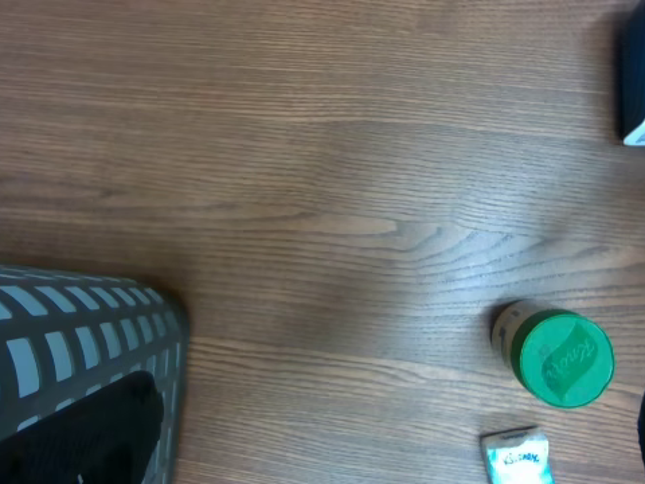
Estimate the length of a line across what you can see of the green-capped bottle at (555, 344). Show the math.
Real size ~ 6.2 cm
Edge pixels: (532, 393), (572, 312)
Apparent size = sqrt((572 - 532)**2 + (393 - 312)**2) = 90 px
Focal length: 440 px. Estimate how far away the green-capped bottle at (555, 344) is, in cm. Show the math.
Distance from the camera = focal length * real size / apparent size = 440 * 6.2 / 90 = 30.3 cm
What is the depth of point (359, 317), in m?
0.388
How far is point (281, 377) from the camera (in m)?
0.390
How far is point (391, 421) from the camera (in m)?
0.385
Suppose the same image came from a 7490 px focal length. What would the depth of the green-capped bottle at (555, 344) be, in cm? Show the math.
Distance from the camera = focal length * real size / apparent size = 7490 * 6.2 / 90 = 516.0 cm
